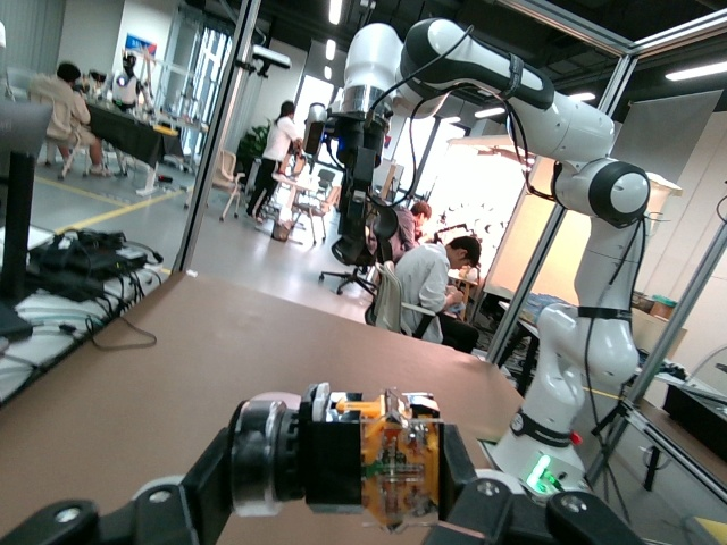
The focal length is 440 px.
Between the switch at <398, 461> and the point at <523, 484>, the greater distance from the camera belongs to the point at <523, 484>.
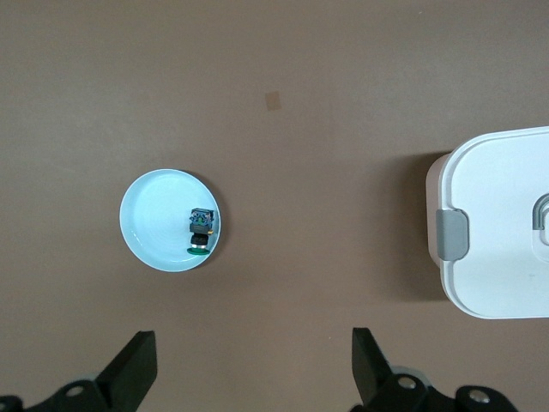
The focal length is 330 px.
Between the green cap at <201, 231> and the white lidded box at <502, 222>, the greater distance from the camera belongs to the green cap.
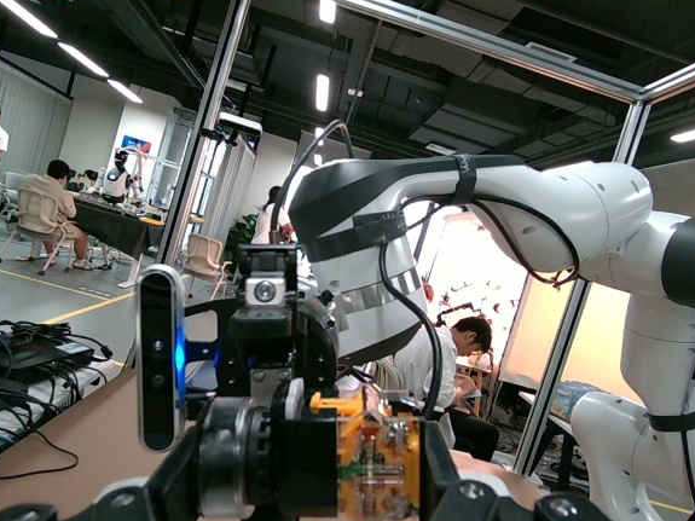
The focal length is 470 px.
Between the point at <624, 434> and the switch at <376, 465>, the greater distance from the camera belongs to the point at <624, 434>.
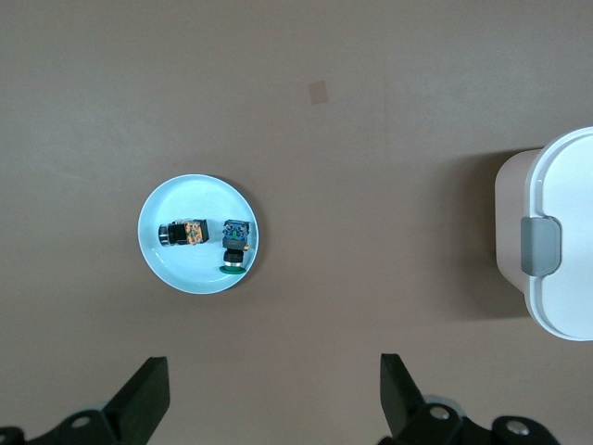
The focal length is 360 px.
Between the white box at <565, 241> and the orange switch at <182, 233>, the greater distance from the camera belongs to the orange switch.
